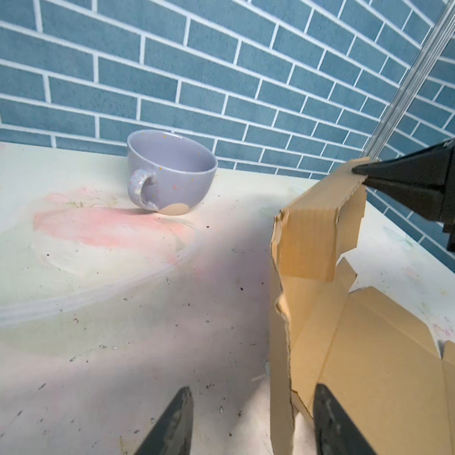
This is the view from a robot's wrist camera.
Q: Do your fingertips sit left of the lavender speckled mug near (173, 181)?
A: No.
Q: From the wrist camera's view, toward which side should the cardboard near (350, 342) be moved to get in line with the gripper?
A: Left.
Q: Tell me whether the cardboard near (350, 342) needs to go down or up in the image to reach the lavender speckled mug near (173, 181).
A: Up.
